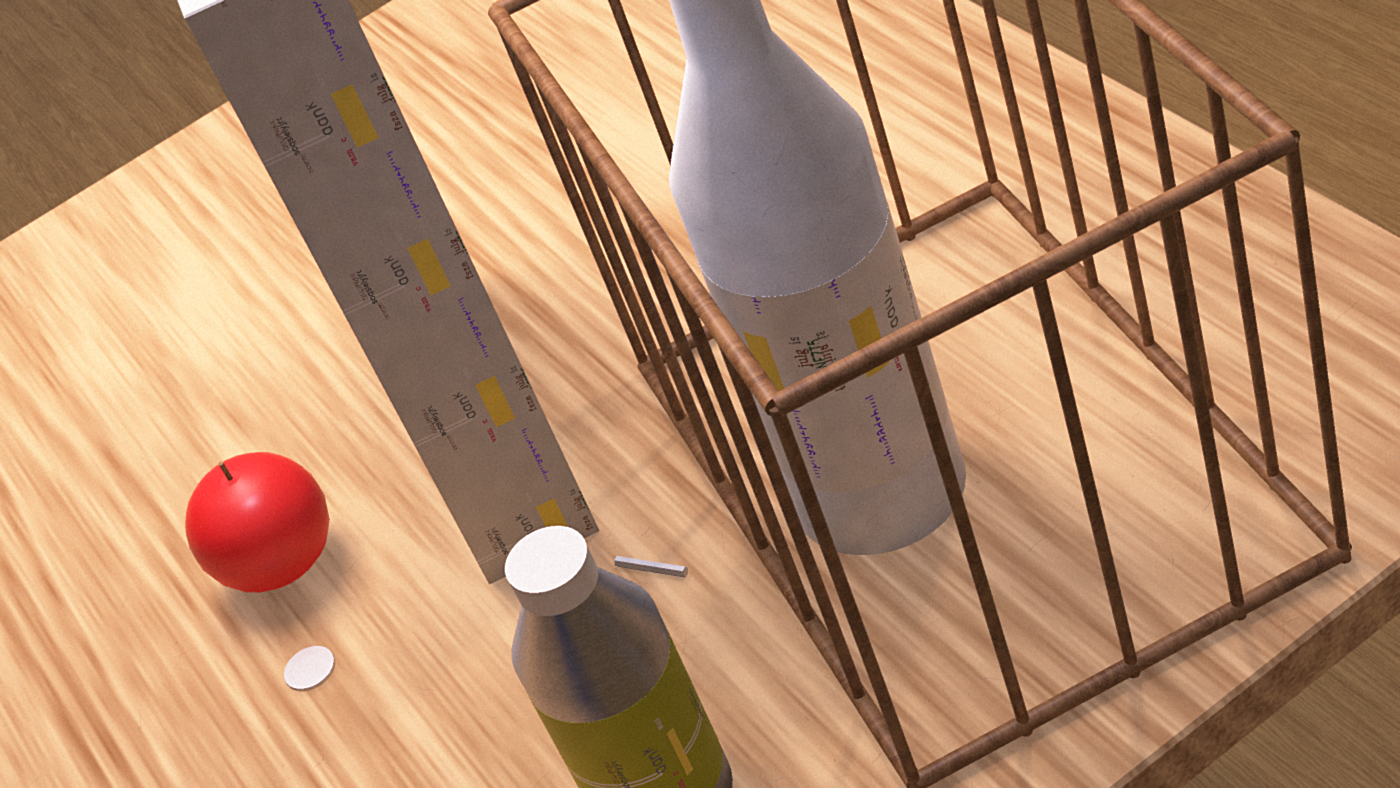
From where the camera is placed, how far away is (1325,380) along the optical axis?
2.591 feet

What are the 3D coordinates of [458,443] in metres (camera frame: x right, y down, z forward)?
(-0.100, 0.021, 0.925)

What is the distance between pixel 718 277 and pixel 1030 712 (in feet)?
0.66

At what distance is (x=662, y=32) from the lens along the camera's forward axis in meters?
1.24

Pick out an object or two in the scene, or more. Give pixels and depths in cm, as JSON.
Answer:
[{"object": "bottle", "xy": [606, 672], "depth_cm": 78.4}]

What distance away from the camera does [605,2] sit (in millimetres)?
1282

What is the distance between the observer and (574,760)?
82.0 cm

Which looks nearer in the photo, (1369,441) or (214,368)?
(1369,441)

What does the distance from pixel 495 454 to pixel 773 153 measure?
21.2 centimetres

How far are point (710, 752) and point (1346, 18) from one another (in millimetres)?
1536

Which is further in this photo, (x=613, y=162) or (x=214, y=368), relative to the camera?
(x=214, y=368)

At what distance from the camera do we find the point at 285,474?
990 millimetres

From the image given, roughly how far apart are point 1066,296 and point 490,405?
270mm

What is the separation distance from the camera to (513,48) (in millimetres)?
881

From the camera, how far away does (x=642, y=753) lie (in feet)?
2.66

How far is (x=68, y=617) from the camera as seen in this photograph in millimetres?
1042

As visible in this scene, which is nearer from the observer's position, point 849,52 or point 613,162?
point 613,162

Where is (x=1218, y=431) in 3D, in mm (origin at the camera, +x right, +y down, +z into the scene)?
(213, 15, 916)
